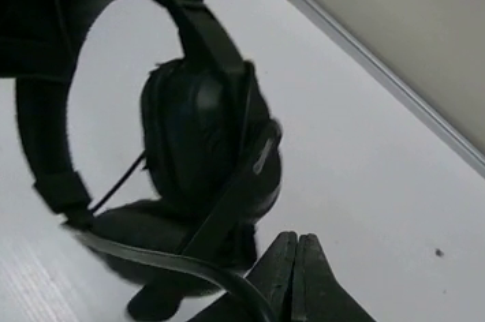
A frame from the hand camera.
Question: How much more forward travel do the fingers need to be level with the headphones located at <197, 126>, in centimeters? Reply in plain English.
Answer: Depth-wise, along the approach, the headphones located at <197, 126> lies in front of the fingers by 10.3 centimetres.

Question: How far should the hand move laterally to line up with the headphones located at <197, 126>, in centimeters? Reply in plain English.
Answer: The side offset from the fingertips to the headphones located at <197, 126> works out to 5.3 centimetres to the left.

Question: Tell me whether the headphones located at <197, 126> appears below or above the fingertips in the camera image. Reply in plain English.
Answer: In the camera image, the headphones located at <197, 126> is above the fingertips.

